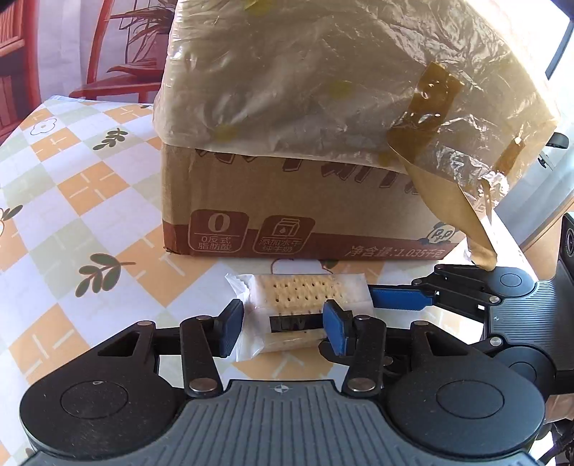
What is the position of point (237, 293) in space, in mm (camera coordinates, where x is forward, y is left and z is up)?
(160, 27, -31)

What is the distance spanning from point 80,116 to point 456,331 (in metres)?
0.508

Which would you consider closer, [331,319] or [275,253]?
[331,319]

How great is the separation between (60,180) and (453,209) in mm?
309

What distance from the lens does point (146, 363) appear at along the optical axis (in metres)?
0.068

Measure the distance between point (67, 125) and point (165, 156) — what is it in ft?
0.860

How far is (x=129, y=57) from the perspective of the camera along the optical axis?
1.213 ft

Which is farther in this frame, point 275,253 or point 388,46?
point 275,253

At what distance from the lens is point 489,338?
10.4 cm

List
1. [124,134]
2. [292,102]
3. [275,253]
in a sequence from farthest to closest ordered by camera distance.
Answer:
[124,134] > [275,253] > [292,102]

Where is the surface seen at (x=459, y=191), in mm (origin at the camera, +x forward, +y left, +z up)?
(113, -90, 26)

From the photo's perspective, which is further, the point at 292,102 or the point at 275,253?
the point at 275,253

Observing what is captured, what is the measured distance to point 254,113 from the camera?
10.2 centimetres

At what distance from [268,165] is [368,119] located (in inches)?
2.13

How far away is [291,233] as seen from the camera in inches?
7.04

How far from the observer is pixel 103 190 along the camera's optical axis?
194 mm

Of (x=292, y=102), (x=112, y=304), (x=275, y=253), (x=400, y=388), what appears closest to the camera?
(x=400, y=388)

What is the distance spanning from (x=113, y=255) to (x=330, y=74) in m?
0.175

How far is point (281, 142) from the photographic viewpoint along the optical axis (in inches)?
4.54

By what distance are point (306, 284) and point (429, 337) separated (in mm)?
86

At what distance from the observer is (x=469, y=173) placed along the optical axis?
0.153 metres

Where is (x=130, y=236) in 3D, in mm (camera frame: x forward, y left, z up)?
(178, 114, 5)

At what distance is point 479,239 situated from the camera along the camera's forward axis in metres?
0.127
